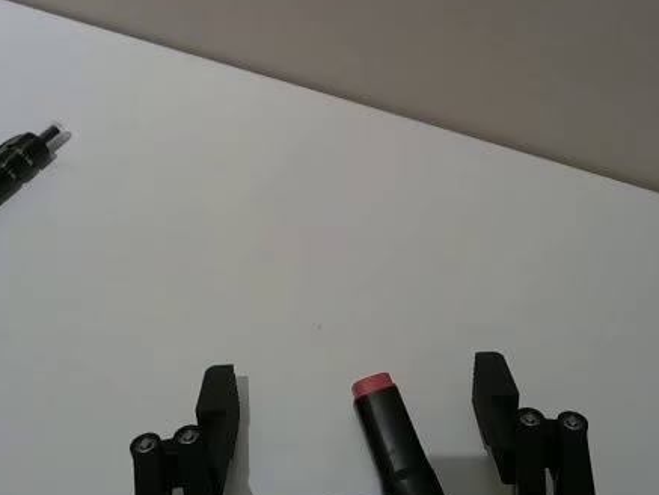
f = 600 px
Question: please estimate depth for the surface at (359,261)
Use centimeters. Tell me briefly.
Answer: 23.0 centimetres or so.

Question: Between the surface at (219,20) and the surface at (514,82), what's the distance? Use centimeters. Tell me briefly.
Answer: I get 13.3 centimetres.

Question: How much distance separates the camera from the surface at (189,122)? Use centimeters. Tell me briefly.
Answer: Maybe 26.2 centimetres.

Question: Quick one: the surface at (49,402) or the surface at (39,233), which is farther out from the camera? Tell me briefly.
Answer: The surface at (39,233) is more distant.

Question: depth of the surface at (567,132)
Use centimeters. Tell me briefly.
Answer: Approximately 23.7 centimetres.

